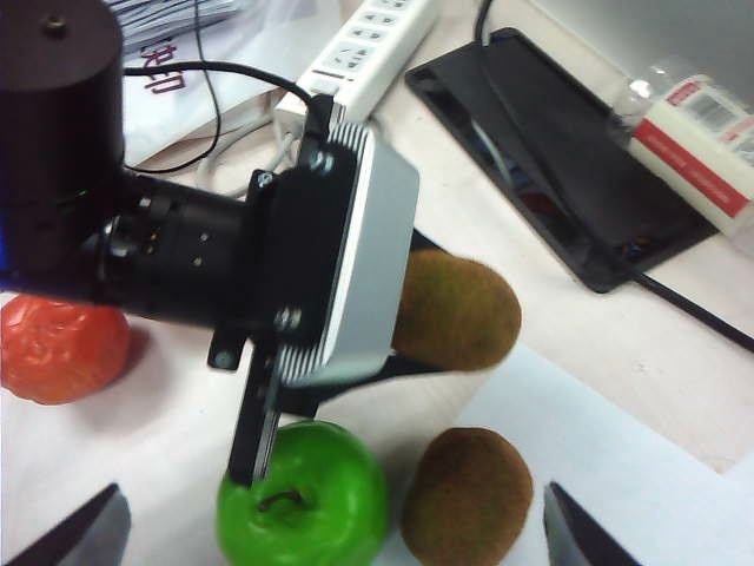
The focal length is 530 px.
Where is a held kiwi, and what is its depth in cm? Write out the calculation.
Location: (455, 310)
Opposite edges: (449, 369), (471, 259)
Span in the image = sqrt((471 - 449)^2 + (369 - 259)^2) = 112 px
Physical span ≈ 4.8 cm
Depth = focal length * physical span / span in the image = 530 * 4.8 / 112 = 22.7 cm
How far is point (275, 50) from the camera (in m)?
0.443
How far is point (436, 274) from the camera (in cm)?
21.7
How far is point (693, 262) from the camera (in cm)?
34.5
